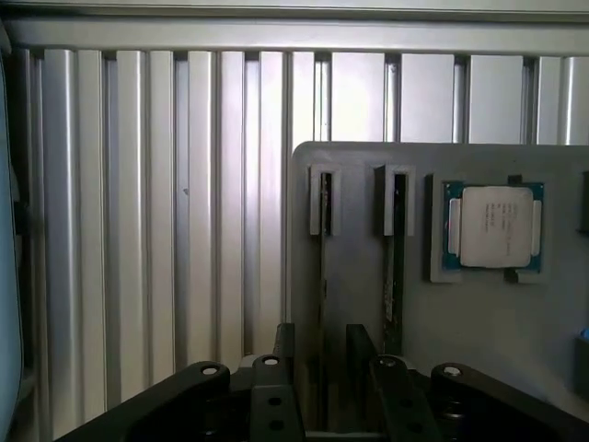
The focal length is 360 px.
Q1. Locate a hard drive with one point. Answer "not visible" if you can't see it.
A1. not visible

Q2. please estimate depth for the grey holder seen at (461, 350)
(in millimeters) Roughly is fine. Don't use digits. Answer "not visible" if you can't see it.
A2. Two hundred three millimetres

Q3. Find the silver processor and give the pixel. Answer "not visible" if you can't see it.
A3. (495, 226)

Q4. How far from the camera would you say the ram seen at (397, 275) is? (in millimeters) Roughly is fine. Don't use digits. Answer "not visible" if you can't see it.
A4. One hundred eighty-three millimetres

